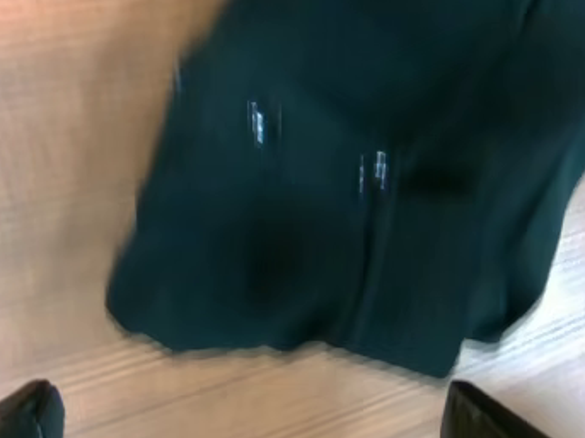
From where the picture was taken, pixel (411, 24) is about 24.0 cm away.
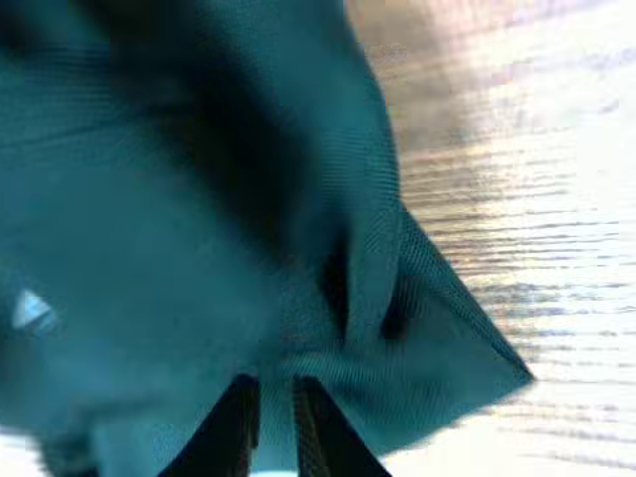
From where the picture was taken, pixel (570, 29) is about 7.7 cm away.
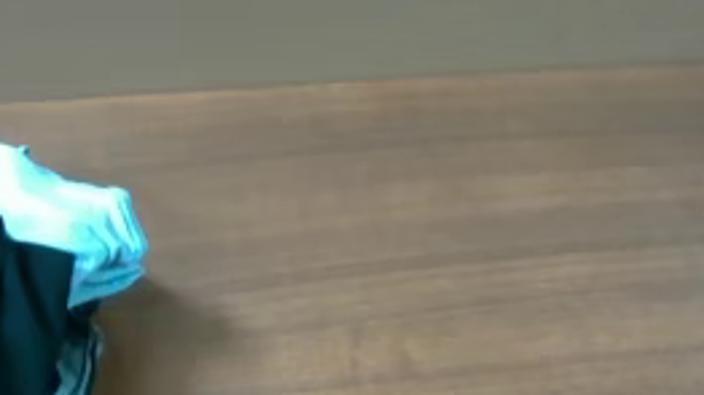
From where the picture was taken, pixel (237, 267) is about 65.9 cm away.
